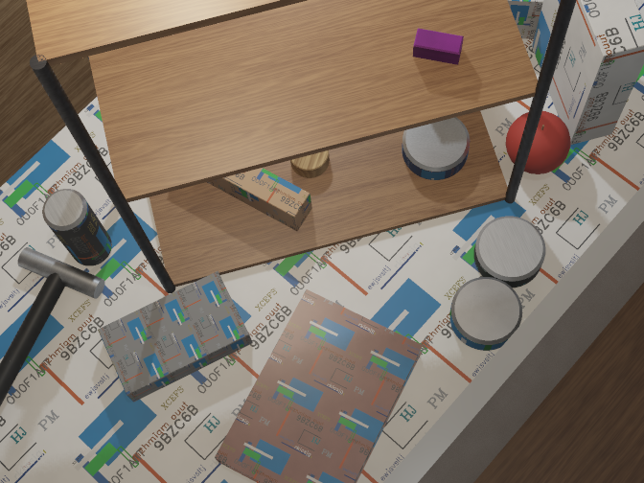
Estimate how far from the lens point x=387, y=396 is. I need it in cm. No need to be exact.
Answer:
About 126 cm
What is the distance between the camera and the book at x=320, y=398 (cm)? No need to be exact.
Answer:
About 126 cm
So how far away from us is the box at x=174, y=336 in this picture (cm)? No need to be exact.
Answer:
About 129 cm
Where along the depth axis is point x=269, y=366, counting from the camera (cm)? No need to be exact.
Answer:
About 128 cm
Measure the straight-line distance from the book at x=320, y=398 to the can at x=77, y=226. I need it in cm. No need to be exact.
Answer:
About 35 cm
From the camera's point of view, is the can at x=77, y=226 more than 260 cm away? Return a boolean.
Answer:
False
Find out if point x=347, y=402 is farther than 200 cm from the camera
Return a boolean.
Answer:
False
